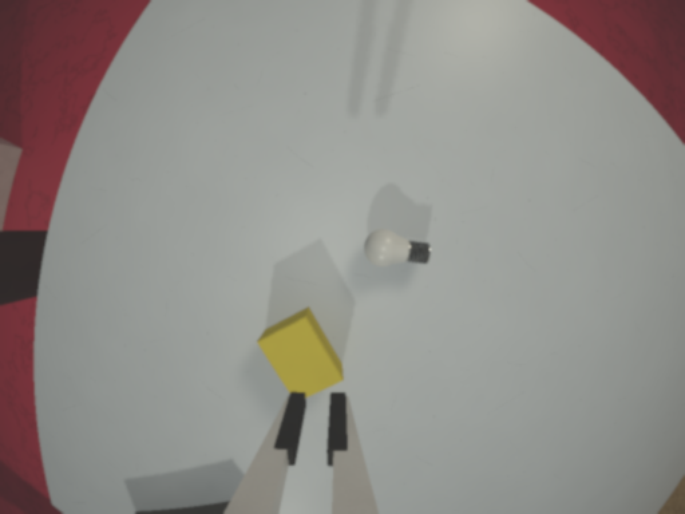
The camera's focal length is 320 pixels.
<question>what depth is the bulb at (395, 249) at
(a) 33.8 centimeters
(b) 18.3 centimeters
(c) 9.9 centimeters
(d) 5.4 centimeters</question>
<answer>(b)</answer>
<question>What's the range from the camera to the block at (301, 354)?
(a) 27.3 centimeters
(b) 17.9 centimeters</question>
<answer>(b)</answer>
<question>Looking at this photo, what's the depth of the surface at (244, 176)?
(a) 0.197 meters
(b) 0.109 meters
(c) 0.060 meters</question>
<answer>(a)</answer>
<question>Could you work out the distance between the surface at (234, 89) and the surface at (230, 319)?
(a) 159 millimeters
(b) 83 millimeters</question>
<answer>(a)</answer>
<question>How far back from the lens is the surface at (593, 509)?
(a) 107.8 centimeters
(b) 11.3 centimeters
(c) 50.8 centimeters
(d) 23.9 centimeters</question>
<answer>(d)</answer>
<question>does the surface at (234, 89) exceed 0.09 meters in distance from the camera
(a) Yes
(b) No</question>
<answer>(a)</answer>
